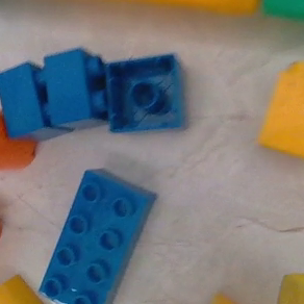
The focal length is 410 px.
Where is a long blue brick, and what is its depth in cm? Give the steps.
Location: (98, 243)
Edges: (62, 232), (128, 260)
Size in pixels = sqrt((128 - 62)^2 + (260 - 232)^2) = 72 px
Physical size ≈ 3.3 cm
Depth = focal length * physical size / size in pixels = 410 * 3.3 / 72 = 18.8 cm
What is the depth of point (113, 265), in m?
0.182
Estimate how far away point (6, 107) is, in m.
0.188
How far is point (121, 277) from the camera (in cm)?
19.4
